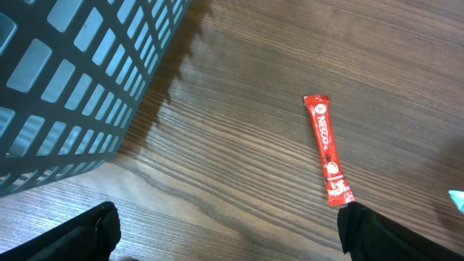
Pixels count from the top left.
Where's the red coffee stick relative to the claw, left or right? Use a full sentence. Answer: To bring the tool in line with the red coffee stick, nudge it right.
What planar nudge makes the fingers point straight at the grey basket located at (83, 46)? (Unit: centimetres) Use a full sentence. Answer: The planar move that aligns the end effector with the grey basket is 9.5 cm left and 5.5 cm up.
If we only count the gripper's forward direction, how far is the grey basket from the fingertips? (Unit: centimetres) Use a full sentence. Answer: The grey basket lies ahead of the gripper tips, along the gripper axis, by 8.6 cm.
